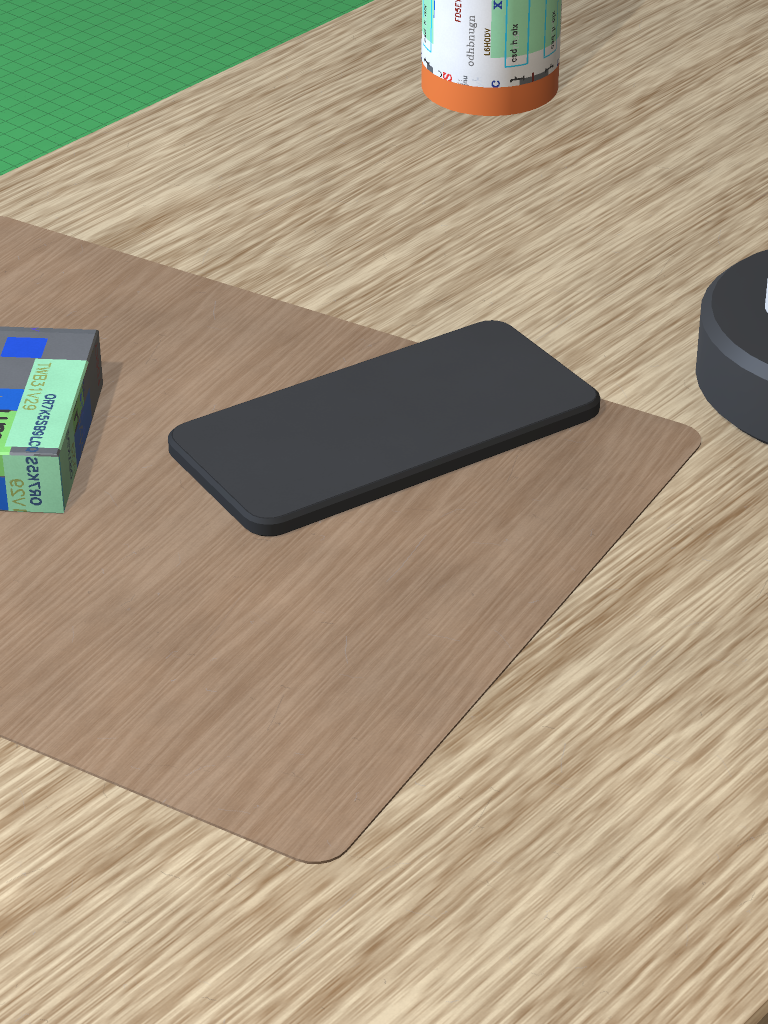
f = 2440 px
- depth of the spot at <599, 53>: 1231 mm.
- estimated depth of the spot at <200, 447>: 925 mm.
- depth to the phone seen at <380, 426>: 936 mm.
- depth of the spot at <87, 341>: 952 mm.
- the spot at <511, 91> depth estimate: 1168 mm.
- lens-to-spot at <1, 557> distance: 882 mm.
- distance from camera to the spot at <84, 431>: 938 mm.
